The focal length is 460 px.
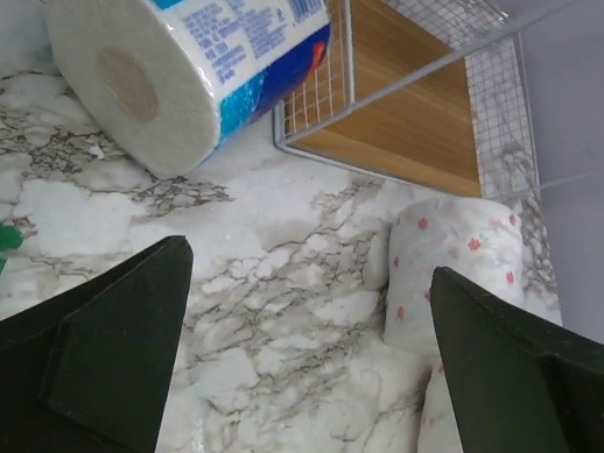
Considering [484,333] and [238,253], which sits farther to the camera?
[238,253]

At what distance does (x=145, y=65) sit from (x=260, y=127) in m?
0.145

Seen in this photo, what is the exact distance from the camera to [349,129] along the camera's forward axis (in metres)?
0.397

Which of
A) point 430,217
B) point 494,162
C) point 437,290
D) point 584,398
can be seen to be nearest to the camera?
point 584,398

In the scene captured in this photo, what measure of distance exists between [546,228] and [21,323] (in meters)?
0.731

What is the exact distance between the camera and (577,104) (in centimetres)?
66.7

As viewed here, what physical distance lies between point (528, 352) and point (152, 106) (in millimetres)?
206

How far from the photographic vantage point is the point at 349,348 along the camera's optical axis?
37.1 cm

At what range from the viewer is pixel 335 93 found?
0.393 meters

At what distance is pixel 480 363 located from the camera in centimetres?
10.7

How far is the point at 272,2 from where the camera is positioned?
0.231 meters

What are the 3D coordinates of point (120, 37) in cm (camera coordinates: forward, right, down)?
(20.9, -8.2, -8.6)

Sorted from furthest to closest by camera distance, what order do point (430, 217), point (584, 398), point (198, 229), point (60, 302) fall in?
point (430, 217), point (198, 229), point (60, 302), point (584, 398)

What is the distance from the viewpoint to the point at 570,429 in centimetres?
7.2

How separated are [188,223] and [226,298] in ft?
0.185

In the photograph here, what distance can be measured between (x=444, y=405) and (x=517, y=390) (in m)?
0.317

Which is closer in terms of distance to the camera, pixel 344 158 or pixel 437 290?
pixel 437 290

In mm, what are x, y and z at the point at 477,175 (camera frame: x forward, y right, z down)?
(537, 211, -62)

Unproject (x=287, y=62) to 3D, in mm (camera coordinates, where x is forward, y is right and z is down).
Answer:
(247, -8, -89)

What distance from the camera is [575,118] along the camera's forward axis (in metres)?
0.668

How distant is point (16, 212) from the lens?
239mm

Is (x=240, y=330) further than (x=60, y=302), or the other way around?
(x=240, y=330)

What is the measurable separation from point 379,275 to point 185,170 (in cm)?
22.0
